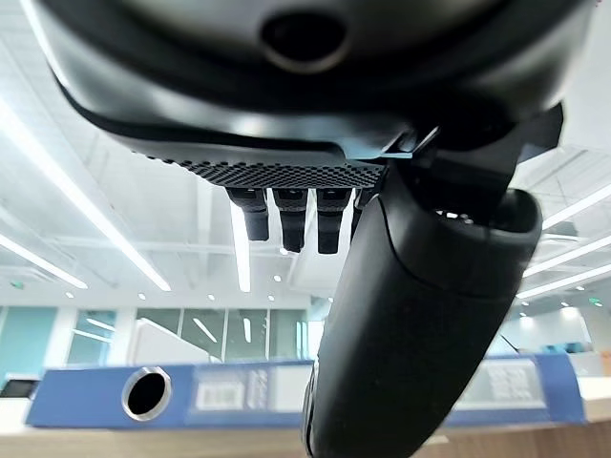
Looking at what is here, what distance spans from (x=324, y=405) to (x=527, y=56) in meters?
0.081

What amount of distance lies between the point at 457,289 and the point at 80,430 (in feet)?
0.734

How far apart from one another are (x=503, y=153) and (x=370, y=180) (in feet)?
0.128

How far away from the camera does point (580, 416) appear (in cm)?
19.9

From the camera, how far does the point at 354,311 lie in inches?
2.45

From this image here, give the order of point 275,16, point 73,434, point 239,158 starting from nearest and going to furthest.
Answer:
point 275,16
point 239,158
point 73,434

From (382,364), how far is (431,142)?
0.045 meters

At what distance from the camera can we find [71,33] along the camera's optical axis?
4.1 cm

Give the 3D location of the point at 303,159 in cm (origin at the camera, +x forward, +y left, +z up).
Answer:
(6.4, 0.4, 1.8)

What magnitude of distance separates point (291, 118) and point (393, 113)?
1.7 cm

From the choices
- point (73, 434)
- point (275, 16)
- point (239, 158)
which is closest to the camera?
point (275, 16)

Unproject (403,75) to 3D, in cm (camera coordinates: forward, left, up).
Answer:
(4.3, -1.2, 2.5)

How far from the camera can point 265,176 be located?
3.25 inches

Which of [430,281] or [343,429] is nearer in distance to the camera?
[430,281]

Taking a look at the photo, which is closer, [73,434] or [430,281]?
[430,281]

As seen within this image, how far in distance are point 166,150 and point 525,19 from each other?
0.202 feet

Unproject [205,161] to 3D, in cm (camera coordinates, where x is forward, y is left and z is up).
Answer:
(6.4, 2.5, 1.8)

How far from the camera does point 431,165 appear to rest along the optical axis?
51 millimetres

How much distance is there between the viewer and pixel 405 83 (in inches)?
1.72

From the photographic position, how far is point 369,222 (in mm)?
60

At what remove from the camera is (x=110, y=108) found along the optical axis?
50mm

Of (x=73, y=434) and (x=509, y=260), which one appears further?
(x=73, y=434)

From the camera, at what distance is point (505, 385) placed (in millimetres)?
204
